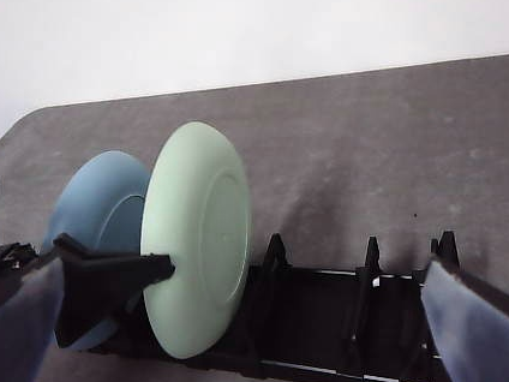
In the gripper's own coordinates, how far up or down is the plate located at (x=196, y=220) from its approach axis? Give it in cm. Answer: 11.7 cm down
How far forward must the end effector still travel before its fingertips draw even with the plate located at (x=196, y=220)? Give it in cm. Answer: About 25.4 cm
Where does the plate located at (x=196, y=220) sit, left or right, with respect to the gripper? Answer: Left
